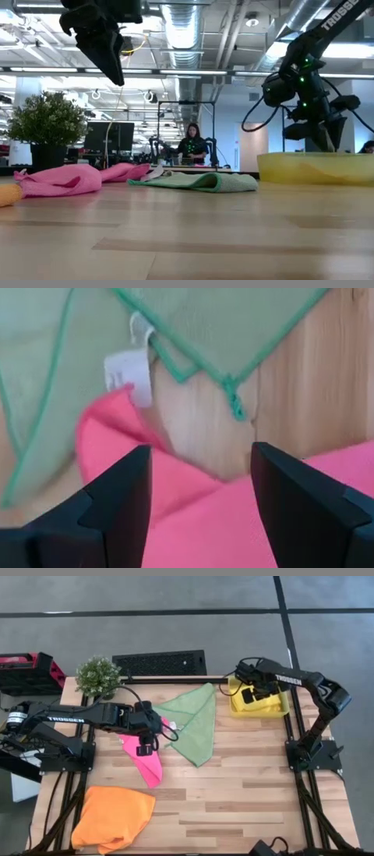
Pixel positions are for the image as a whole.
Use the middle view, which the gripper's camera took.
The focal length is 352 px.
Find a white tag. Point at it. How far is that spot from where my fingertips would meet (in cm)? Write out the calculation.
Where the fingertips would meet: pixel (199, 460), depth ~ 11.0 cm
White tag: pixel (126, 371), depth ~ 28.4 cm
Ahead = object depth - fingertip depth = 28.4 - 11.0 = 17.4 cm
Right of the fingertips ~ -4.3 cm
Down from the fingertips ~ -4.0 cm
Distance = sqrt(ahead**2 + right**2 + down**2) = sqrt(17.4**2 + (-4.3)**2 + (-4.0)**2) = 18.4 cm
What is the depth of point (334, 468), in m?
0.235
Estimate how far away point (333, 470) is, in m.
0.235
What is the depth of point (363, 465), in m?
0.231
